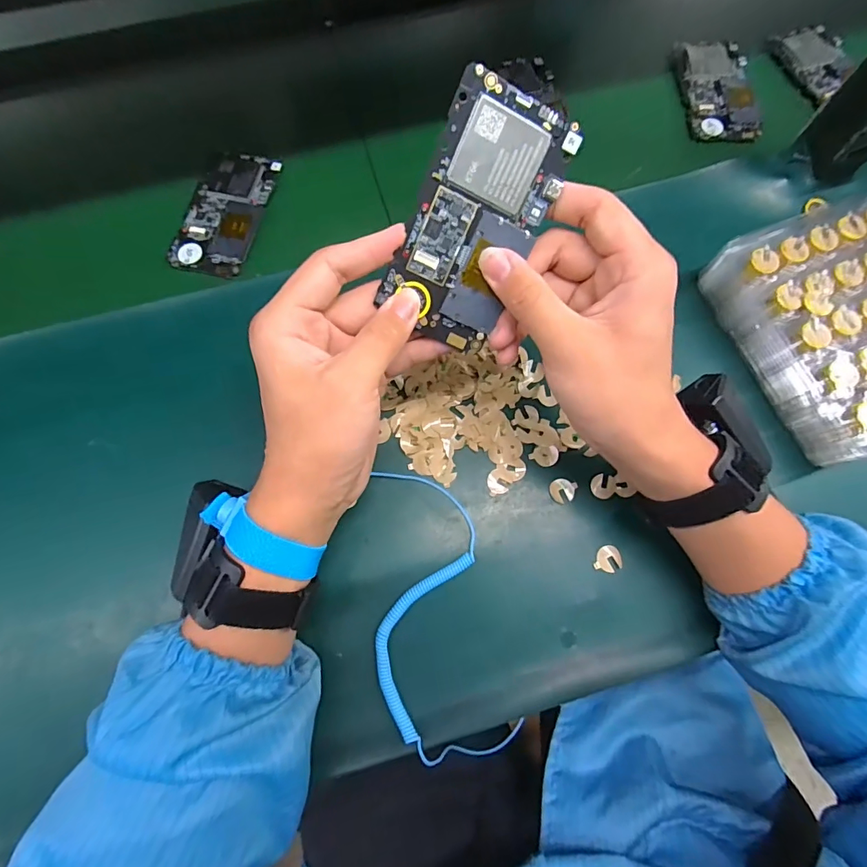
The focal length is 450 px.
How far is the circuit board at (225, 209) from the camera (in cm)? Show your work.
Opposite edges: (250, 155), (199, 273)
True span ≈ 11.2 cm
Apparent span = √((250 − 199)² + (273 − 155)²) = 129 px
Depth = focal length × true span / apparent span = 450 × 11.2 / 129 = 39.1 cm
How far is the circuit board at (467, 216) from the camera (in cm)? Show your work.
Opposite edges: (541, 59), (430, 338)
True span ≈ 15.8 cm
Apparent span = √((541 − 430)² + (338 − 59)²) = 300 px
Depth = focal length × true span / apparent span = 450 × 15.8 / 300 = 23.7 cm
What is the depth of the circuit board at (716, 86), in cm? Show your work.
Opposite edges: (702, 43), (728, 142)
True span ≈ 9.9 cm
Apparent span = √((728 − 702)² + (142 − 43)²) = 102 px
Depth = focal length × true span / apparent span = 450 × 9.9 / 102 = 43.7 cm
